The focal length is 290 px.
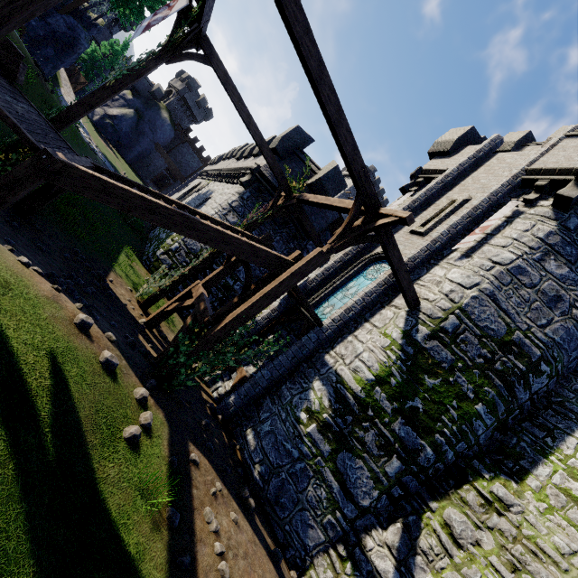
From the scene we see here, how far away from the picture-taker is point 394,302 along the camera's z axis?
31.7 feet

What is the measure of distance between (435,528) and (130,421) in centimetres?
749

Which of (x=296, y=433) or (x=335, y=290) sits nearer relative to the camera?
(x=296, y=433)

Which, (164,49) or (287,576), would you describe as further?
(164,49)

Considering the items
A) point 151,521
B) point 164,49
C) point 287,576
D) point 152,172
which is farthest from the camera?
point 152,172

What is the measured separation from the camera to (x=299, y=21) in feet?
17.2

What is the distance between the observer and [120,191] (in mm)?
6176

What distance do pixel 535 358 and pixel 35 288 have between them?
1139 centimetres

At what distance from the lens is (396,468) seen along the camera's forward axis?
24.9 ft

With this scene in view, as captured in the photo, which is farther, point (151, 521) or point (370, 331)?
point (370, 331)

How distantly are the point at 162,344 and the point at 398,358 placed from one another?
816 centimetres

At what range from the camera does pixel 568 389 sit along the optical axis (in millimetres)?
8359

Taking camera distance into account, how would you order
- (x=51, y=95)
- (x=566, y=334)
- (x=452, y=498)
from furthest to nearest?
(x=51, y=95) > (x=566, y=334) > (x=452, y=498)

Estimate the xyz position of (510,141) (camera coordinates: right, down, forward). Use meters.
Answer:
(14.05, -9.36, 18.31)

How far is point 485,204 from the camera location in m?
10.2

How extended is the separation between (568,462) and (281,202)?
11951mm

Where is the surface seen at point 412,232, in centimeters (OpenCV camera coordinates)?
(508, -232, 1190)

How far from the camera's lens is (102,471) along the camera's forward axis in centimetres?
392

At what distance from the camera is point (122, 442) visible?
448 centimetres

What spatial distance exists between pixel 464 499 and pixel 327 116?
9715mm

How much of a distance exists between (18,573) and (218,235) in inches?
240

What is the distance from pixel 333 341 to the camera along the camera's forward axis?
9.75 metres

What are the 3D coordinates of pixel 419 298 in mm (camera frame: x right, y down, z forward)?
(4163, 302, 9219)
